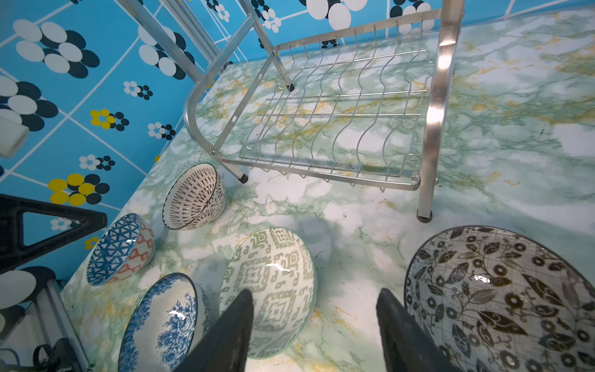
> Given point column 147, row 179 and point column 455, row 164, return the one closer to the camera.
point column 455, row 164
> Estimate, in the real 3D scene, the distance from point column 542, row 228 to point column 443, row 160. Use metres. Leave out the unit.
0.111
> What is the distance between point column 401, row 288 and point column 147, row 179, measured point to point in metres? Leave out the unit.
0.624
> So how far away from us is point column 310, row 216 in this picture in metres? Leave out the unit.
0.302
> Could you estimate how far point column 443, row 160 is from the camera in metres? Leave out the unit.
0.271
> Tell me if point column 321, row 74 is farther away than point column 542, row 228. Yes or no?
Yes
